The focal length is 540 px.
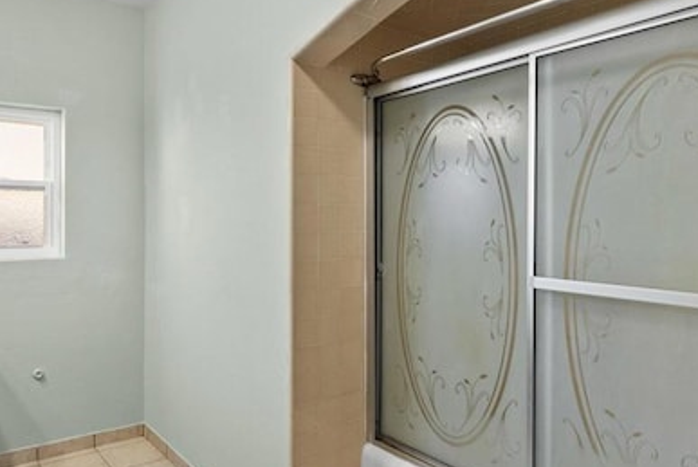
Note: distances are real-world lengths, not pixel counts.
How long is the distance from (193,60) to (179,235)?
0.94 m

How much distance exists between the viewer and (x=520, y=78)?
177 cm

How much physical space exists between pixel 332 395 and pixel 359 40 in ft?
4.68

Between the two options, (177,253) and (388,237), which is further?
(177,253)

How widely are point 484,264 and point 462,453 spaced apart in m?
0.68

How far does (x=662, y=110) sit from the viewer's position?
1453 mm

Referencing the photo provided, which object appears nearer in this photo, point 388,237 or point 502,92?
point 502,92

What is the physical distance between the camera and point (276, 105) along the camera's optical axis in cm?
213

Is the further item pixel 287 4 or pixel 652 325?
pixel 287 4

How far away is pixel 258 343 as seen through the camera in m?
2.28

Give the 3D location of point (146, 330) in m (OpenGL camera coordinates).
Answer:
(-1.27, -0.61, -3.31)

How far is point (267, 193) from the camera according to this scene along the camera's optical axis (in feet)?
7.19

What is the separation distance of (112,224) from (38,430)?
4.02ft

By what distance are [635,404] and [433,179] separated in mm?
968

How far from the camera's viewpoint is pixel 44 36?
9.50ft

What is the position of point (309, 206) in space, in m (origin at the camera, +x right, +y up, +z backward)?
(-0.16, 0.11, -2.11)

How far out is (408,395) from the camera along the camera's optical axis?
2197 mm

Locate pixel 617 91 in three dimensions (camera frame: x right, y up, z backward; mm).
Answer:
(725, 391, -1534)

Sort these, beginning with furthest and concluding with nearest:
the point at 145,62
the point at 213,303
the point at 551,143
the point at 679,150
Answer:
1. the point at 145,62
2. the point at 213,303
3. the point at 551,143
4. the point at 679,150

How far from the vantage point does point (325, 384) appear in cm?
219

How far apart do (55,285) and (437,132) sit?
7.62 feet

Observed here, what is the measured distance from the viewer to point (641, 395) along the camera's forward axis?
151cm

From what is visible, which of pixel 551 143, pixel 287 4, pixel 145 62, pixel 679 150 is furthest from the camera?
pixel 145 62
